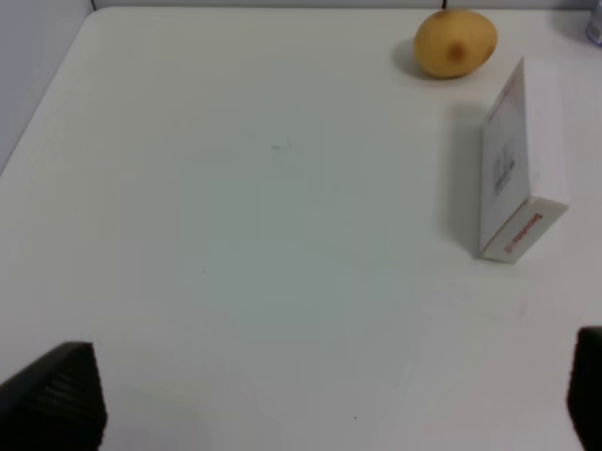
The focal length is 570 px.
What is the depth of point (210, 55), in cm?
53.3
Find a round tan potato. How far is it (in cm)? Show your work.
Position in the image: (456, 39)
Opposite edges: (414, 43), (496, 43)
Apparent size = 496 − 414 = 82 px
Actual size ≈ 6.5 cm
Depth = focal length × actual size ÷ apparent size = 570 × 6.5 ÷ 82 = 45.2 cm
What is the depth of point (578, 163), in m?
0.43
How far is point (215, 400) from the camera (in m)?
0.32
